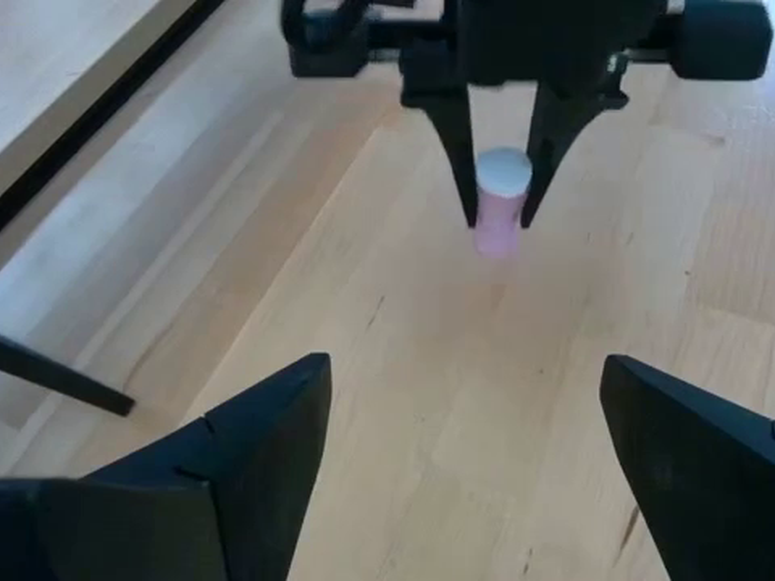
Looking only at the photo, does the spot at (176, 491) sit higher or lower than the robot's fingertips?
lower
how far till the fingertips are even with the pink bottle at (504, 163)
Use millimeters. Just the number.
155
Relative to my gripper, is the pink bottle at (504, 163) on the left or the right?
right
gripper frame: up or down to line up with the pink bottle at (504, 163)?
up
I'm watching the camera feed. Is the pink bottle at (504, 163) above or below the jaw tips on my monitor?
above
